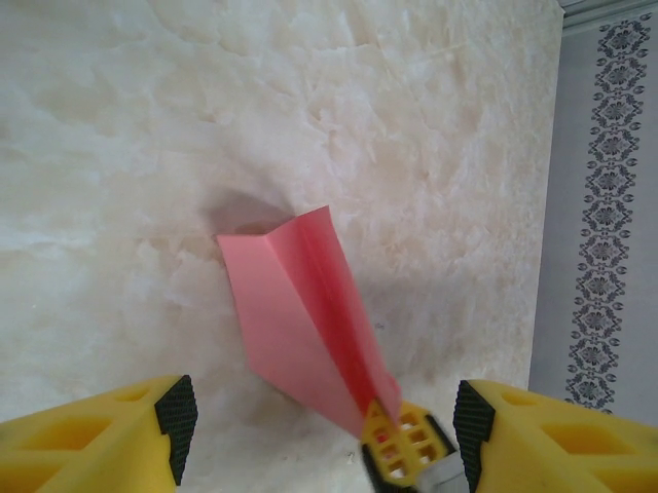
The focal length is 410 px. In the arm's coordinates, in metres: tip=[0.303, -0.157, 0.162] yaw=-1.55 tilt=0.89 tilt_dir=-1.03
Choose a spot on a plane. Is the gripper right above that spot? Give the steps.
Plane: pixel (297, 308)
Going straight down, the gripper lands at: (100, 306)
Gap right in the picture ≈ 0.104 m
Gap up in the picture ≈ -0.011 m
Picture right, in the arm's axes = (cos(yaw), sin(yaw)) = (cos(-1.55), sin(-1.55)) = (0.021, -1.000)
Picture up, in the arm's axes = (-sin(yaw), cos(yaw)) = (1.000, 0.021)
Move = gap right × picture right + gap up × picture up = 0.104 × (0.021, -1.000) + (-0.011) × (1.000, 0.021) = (-0.009, -0.104) m
New position = tip + move = (0.303, -0.157) + (-0.009, -0.104) = (0.294, -0.261) m
Length of the move = √((-0.009)² + (-0.104)²) = 0.104 m
Lined up (within 0.02 m)? 0.104 ≥ 0.02, so no
